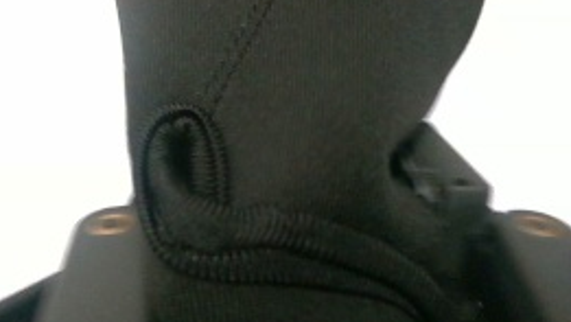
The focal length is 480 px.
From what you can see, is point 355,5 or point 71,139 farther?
point 71,139

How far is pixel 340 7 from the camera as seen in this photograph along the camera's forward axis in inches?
3.07

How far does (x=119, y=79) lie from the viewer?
0.121 metres

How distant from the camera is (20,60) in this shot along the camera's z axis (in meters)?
0.120

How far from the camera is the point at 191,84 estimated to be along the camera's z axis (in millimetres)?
73

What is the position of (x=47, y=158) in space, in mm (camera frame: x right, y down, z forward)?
(-58, -1, 113)

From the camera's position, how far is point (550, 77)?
130mm

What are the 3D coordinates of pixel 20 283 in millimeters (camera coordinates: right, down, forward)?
(-60, 28, 104)

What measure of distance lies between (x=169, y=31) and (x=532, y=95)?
0.099 m

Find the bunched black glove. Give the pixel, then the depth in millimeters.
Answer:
(296, 64), 75 millimeters

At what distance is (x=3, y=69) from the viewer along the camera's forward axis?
0.390ft

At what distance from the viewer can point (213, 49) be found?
74 mm

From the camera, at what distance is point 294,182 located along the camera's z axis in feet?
0.232

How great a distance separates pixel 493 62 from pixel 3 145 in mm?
128

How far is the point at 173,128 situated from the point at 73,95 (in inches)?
2.39

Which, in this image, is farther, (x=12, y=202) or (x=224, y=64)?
(x=12, y=202)

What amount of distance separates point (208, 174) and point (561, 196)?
9.5cm
